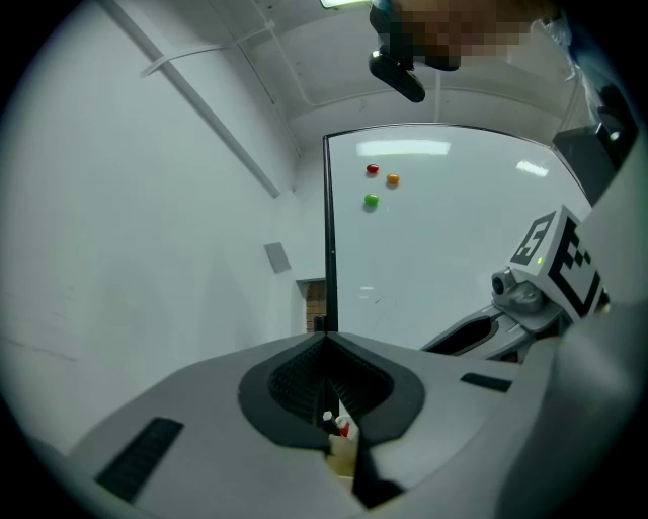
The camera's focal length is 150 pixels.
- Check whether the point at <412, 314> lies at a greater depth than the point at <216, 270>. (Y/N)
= N.
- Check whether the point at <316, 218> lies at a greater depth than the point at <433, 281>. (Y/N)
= Y.
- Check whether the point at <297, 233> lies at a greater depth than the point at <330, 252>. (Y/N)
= Y.
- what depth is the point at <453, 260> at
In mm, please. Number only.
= 215
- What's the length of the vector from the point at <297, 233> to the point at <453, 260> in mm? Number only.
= 1090
